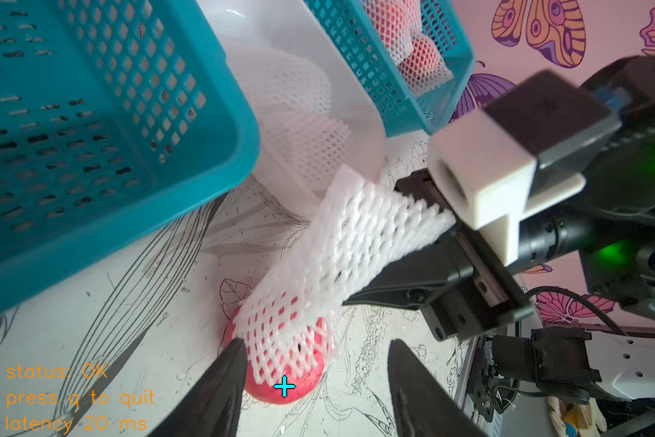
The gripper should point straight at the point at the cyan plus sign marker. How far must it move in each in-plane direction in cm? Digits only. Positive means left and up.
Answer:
(2.2, -7.2)
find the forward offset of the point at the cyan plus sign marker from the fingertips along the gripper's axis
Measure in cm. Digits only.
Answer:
3.0
